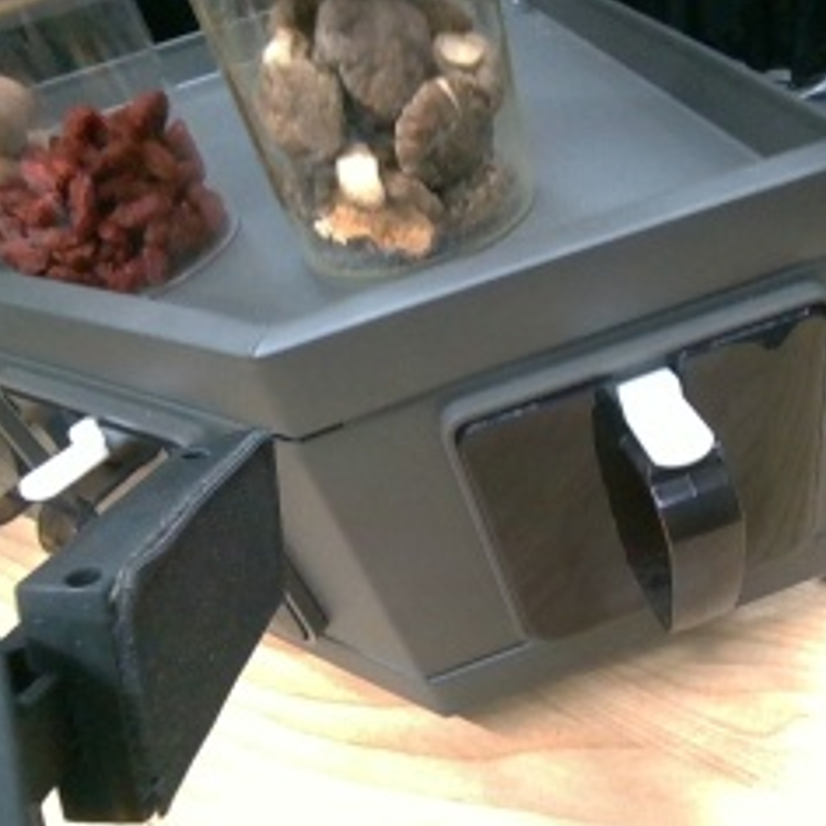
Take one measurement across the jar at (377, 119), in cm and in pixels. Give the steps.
Physical span ≈ 5.9 cm
Endpoints: (255, 142), (513, 94)
Span in pixels = √((513 − 255)² + (142 − 94)²) = 262 px
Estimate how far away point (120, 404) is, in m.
0.175
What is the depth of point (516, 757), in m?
0.224
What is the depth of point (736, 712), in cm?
22.0
